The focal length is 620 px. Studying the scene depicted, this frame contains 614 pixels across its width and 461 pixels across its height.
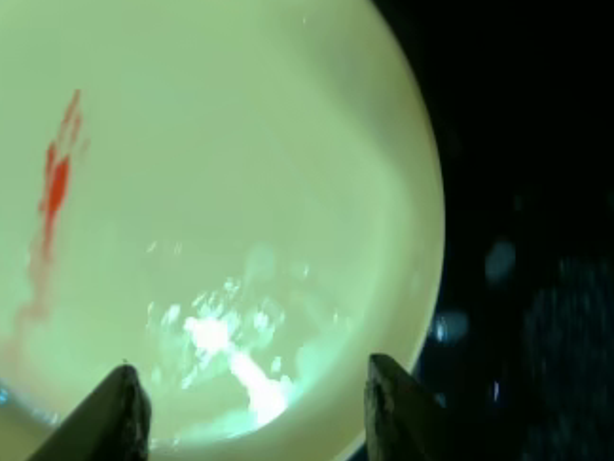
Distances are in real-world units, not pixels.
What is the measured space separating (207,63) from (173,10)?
0.057 feet

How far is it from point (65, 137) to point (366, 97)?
0.292 feet

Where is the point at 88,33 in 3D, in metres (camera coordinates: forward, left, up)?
(0.166, 0.062, 0.056)

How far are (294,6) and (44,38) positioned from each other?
7.4cm

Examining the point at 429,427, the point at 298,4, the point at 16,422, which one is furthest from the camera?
the point at 16,422

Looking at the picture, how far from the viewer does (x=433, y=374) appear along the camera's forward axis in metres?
0.174

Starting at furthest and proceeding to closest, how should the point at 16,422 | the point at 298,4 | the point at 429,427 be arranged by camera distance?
the point at 16,422 > the point at 298,4 > the point at 429,427

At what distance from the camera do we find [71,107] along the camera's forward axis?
0.173m

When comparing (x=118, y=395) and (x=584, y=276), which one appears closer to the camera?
(x=118, y=395)

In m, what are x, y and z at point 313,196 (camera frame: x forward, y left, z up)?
(0.166, -0.001, 0.009)

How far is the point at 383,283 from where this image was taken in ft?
0.549

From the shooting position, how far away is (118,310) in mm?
184

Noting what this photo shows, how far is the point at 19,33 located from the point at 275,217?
93 mm

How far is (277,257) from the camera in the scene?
0.172 m

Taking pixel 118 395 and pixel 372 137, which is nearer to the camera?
pixel 118 395

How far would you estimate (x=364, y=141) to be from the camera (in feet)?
0.526

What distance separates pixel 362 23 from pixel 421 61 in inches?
0.71

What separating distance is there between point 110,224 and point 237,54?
6.3 cm

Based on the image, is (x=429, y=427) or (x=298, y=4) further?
(x=298, y=4)

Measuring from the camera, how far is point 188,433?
7.44 inches

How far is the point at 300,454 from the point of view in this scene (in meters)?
0.180

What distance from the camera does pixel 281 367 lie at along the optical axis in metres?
0.178

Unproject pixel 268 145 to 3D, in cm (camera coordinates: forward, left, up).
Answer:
(16.5, 1.1, 2.3)
